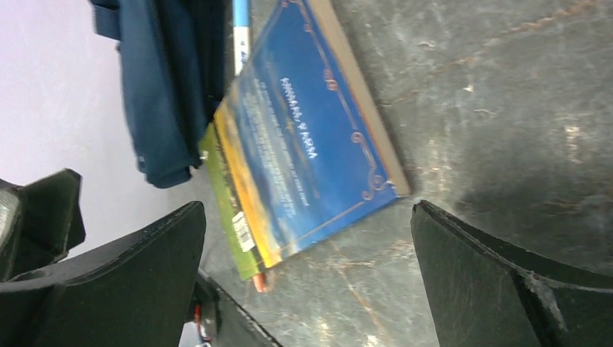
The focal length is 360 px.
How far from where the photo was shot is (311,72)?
0.205 m

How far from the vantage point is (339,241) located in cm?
22.7

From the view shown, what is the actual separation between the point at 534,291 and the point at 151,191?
32.80 inches

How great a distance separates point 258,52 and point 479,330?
0.218 m

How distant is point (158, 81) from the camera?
1.024ft

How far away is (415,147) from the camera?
0.165 metres

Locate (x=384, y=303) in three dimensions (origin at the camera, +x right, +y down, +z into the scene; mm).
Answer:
(42, 71, 197)

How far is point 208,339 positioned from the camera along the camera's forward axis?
0.537 m

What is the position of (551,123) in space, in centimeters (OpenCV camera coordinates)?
(8.0, -1.6, 11.5)

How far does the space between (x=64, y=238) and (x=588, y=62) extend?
13.06 inches

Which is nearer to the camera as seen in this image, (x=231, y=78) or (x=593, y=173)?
(x=593, y=173)

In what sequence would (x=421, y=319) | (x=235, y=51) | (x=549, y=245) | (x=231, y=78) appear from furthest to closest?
(x=231, y=78) > (x=235, y=51) > (x=421, y=319) > (x=549, y=245)

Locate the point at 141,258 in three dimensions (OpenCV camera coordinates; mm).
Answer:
(-42, 22, 93)

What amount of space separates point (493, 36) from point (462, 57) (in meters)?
0.014

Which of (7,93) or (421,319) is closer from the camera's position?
(421,319)

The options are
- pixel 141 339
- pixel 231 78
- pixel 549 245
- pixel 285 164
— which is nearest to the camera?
pixel 141 339

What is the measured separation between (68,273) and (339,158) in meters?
0.139

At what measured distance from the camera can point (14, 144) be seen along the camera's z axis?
67.7 centimetres

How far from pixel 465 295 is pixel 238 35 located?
0.913 ft

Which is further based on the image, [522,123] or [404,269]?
[404,269]

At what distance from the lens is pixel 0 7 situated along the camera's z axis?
660 millimetres

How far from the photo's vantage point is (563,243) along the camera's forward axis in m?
0.116

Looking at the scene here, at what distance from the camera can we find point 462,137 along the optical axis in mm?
144
